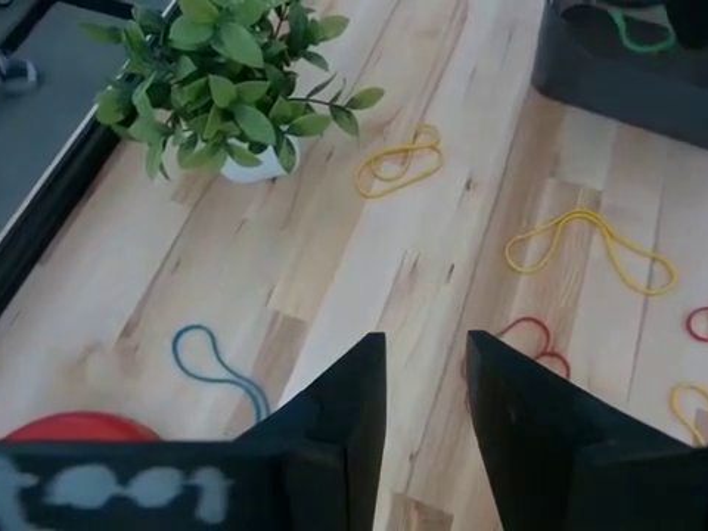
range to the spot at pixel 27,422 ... 34.1 centimetres
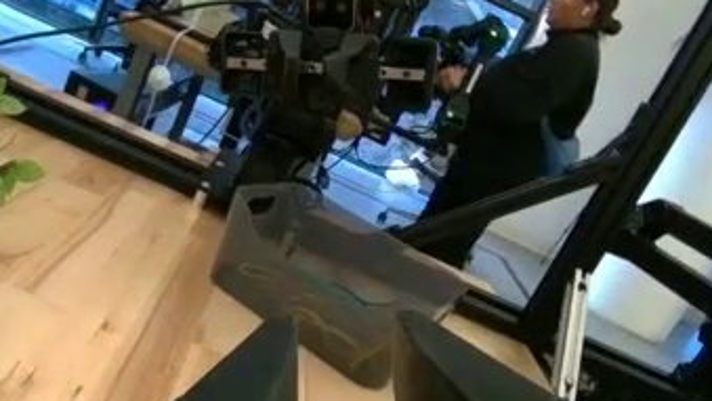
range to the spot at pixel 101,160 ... 72.6 centimetres
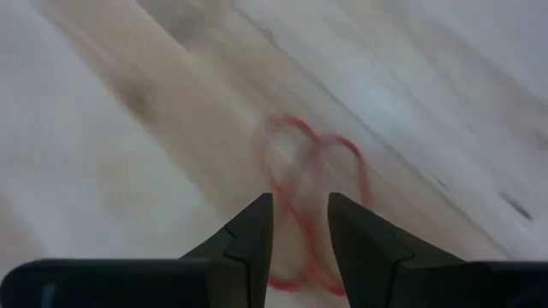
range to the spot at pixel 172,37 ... 14.7 centimetres
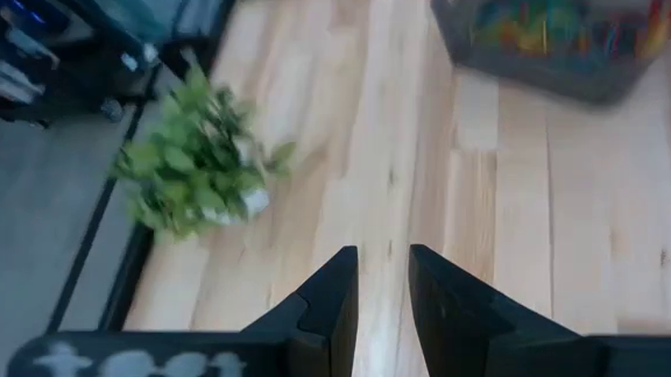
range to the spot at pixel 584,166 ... 32.4 centimetres
